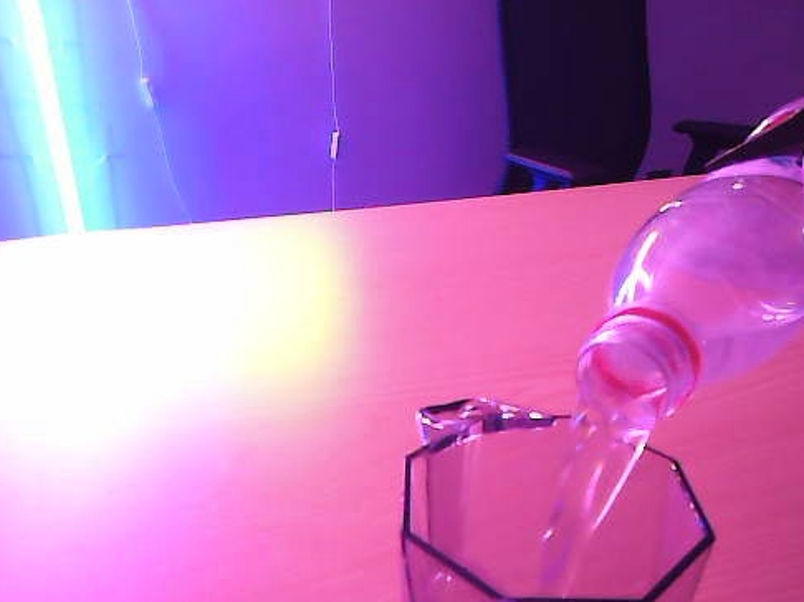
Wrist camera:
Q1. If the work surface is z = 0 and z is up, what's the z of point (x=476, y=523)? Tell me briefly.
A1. Point (x=476, y=523) is 6.1cm above the work surface.

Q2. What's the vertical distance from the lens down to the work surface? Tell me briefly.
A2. The camera is 22.9cm above the work surface.

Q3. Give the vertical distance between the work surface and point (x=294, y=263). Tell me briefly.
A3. Point (x=294, y=263) is 0.0cm above the work surface.

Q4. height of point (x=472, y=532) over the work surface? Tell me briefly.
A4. Relative to the work surface, the height of point (x=472, y=532) is 5.8cm.

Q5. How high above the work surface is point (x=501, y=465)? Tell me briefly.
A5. Point (x=501, y=465) is 8.7cm above the work surface.

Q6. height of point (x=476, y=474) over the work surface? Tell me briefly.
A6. Measured up from the work surface, point (x=476, y=474) is at 8.5cm.

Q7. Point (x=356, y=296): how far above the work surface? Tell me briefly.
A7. Point (x=356, y=296) is 0.0cm above the work surface.

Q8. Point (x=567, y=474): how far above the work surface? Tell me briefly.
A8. Relative to the work surface, the height of point (x=567, y=474) is 8.6cm.

